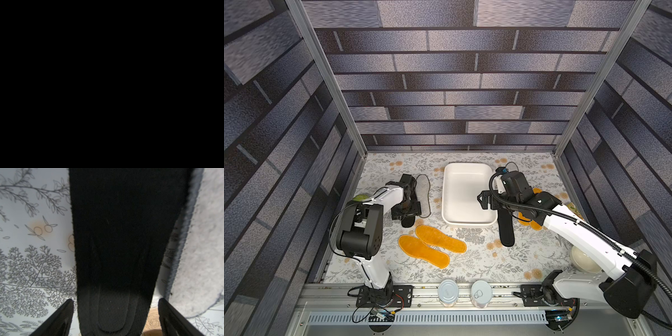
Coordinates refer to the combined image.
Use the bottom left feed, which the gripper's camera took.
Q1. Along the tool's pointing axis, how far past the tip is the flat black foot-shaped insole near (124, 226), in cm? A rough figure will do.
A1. About 1 cm, forward only.

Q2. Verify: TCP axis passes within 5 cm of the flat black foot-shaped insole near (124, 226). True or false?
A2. false

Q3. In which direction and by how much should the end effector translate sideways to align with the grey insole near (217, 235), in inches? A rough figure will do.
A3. Best guess: 3 in right.

